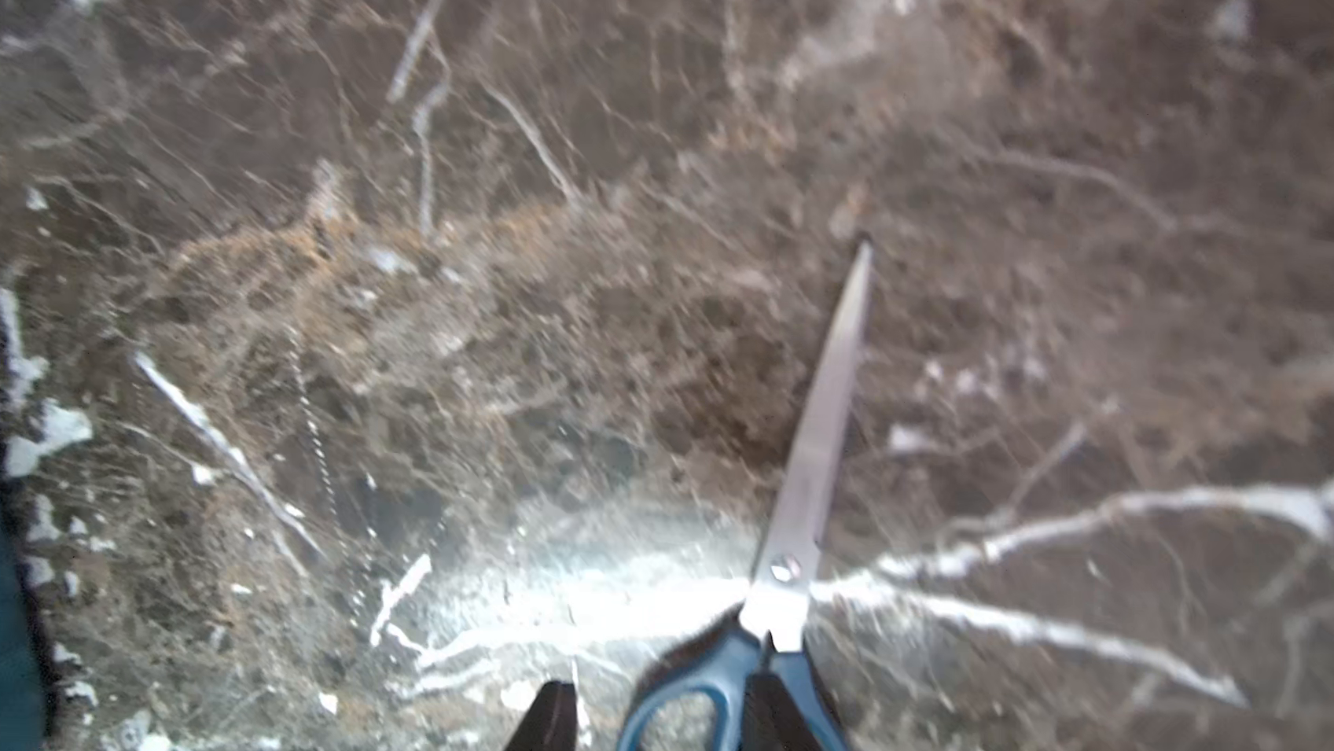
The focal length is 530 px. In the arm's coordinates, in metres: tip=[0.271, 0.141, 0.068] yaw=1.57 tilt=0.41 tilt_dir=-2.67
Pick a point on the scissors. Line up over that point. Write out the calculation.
Scissors: at (773, 613)
Going straight down, the gripper lands at: (690, 577)
Error right in the image ≈ 0.023 m
Error up in the image ≈ -0.007 m
Image right, in the arm's axes = (cos(yaw), sin(yaw)) = (cos(1.57), sin(1.57)) = (0.001, 1.000)
Image up, in the arm's axes = (-sin(yaw), cos(yaw)) = (-1.000, 0.001)
Move = error right × image right + error up × image up = 0.023 × (0.001, 1.000) + (-0.007) × (-1.000, 0.001) = (0.007, 0.023) m
Goal = tip + move = (0.271, 0.141) + (0.007, 0.023) = (0.278, 0.164) m
Distance to move = √(0.007² + 0.023²) = 0.024 m
Lined up already (within 0.02 m)? 0.024 ≥ 0.02, so no
